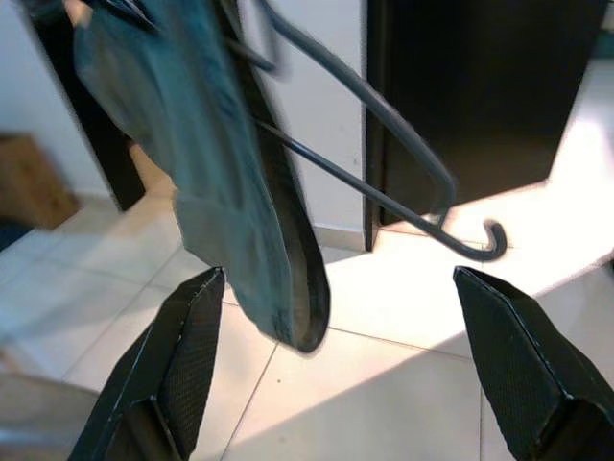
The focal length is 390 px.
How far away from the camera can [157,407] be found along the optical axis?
68 millimetres

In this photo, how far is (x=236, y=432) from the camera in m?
0.941

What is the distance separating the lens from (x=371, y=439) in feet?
2.918

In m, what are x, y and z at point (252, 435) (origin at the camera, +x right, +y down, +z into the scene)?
(-0.132, 0.521, 0.932)

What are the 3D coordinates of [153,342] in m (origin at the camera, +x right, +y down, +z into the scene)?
(-0.032, 0.025, 0.079)

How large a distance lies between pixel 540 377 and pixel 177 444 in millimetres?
71

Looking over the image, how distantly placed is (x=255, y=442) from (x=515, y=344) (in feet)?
3.266

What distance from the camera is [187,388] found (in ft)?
0.258

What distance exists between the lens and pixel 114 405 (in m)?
0.065

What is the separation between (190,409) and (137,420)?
0.049 ft

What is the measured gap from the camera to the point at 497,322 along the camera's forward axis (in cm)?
8.8

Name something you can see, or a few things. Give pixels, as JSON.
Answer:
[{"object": "wire hanger", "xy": [375, 196]}]

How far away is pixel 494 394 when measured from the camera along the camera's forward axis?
0.294 ft

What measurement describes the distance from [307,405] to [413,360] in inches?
12.02

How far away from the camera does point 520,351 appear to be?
7.8 centimetres
